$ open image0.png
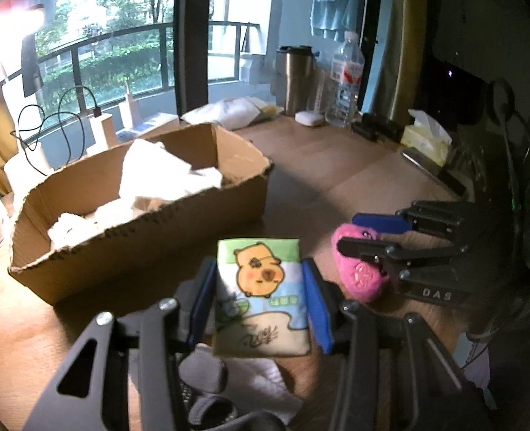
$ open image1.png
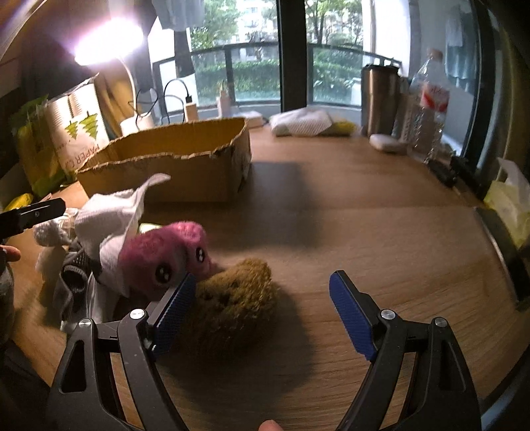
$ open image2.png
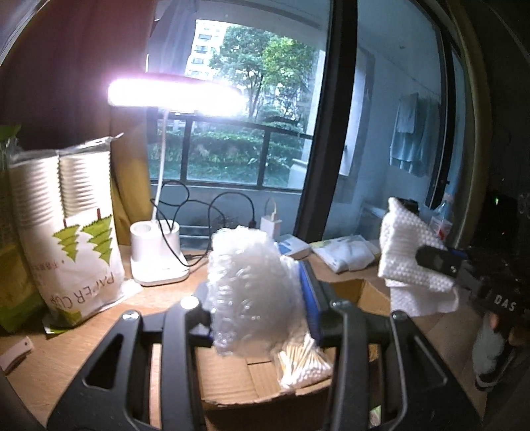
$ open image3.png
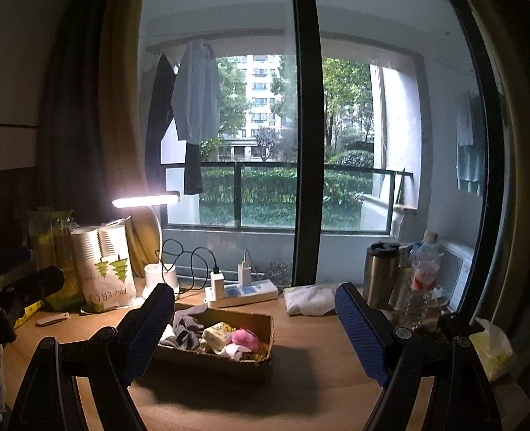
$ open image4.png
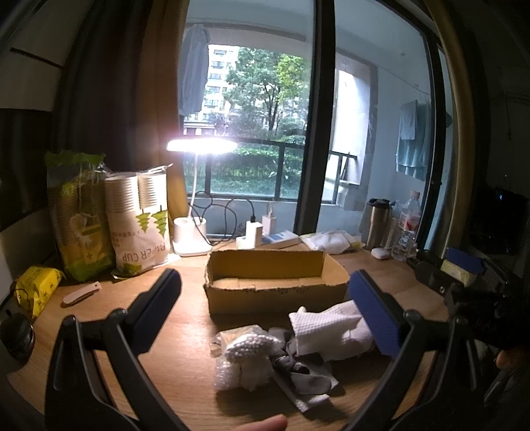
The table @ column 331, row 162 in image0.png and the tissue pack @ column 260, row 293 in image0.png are 11 inches apart.
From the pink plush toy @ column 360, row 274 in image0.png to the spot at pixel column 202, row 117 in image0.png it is 15 inches.
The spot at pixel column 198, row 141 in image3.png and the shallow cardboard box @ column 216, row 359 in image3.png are 24 inches apart.
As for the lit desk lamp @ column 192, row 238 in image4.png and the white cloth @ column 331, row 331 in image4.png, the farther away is the lit desk lamp.
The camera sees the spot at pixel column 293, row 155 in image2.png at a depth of 22 inches.
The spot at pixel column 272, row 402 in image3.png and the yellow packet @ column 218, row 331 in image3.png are 6 inches apart.
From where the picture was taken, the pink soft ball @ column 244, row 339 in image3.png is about 14 inches away.
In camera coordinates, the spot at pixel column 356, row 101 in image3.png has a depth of 29 inches.
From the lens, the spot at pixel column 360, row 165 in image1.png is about 11 inches away.
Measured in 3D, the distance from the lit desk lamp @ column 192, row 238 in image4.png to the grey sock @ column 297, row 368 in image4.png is 17 inches.
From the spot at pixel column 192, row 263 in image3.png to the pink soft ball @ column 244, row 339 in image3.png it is 17 inches.
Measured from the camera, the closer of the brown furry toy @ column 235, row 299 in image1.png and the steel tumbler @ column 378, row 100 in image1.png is the brown furry toy.
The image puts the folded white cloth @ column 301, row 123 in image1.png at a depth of 14 inches.
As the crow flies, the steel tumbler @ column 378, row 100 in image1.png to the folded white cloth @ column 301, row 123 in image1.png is 7 inches.
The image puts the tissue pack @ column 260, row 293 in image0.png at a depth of 4 inches.
